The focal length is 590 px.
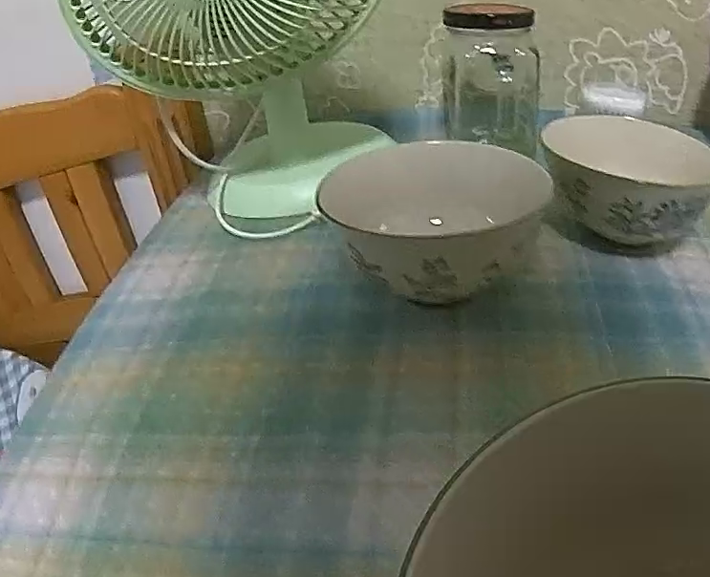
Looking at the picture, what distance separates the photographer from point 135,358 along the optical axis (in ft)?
1.126

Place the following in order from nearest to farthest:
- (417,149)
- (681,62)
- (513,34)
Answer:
(417,149) < (513,34) < (681,62)

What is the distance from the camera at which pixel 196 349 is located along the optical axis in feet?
1.112

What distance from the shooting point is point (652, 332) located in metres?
0.299

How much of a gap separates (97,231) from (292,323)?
1.577 feet

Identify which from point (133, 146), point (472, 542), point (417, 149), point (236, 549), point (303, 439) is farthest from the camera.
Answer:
point (133, 146)

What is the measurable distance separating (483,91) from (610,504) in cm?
37.5

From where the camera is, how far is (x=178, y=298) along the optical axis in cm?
38.9

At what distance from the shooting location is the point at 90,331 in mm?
377

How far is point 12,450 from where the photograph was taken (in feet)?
0.969

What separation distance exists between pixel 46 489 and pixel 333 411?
16.0cm

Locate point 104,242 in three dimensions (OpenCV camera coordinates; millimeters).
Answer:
(-322, -77, 717)

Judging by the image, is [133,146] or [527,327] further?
[133,146]

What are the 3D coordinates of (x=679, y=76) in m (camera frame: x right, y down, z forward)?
(0.313, -0.242, 0.516)

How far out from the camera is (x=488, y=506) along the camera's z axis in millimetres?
114

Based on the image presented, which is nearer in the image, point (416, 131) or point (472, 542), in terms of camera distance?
point (472, 542)

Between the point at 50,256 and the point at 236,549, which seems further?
the point at 50,256

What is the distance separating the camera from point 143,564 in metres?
0.223

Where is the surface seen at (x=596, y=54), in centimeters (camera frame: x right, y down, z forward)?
(22.5, -25.0, 52.7)

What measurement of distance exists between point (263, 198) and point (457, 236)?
0.790 ft

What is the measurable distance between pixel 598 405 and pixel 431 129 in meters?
0.482

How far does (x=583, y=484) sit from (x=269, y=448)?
0.173 metres

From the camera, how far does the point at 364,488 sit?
24.0 centimetres
